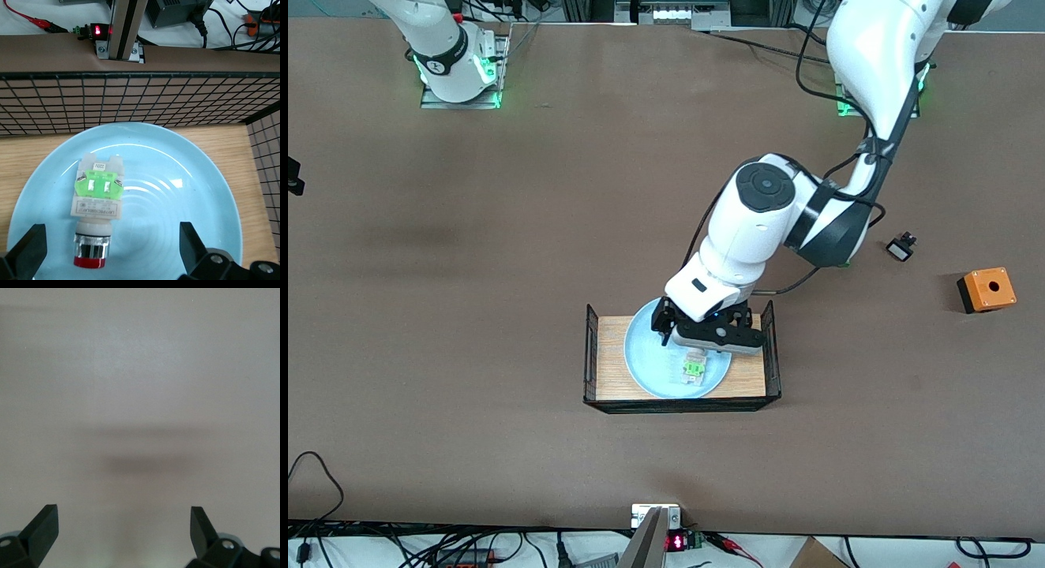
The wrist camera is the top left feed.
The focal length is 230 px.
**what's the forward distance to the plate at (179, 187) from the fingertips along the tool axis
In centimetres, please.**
4.6

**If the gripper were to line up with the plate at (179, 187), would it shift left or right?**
right

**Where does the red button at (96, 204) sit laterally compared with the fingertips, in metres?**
0.014 left

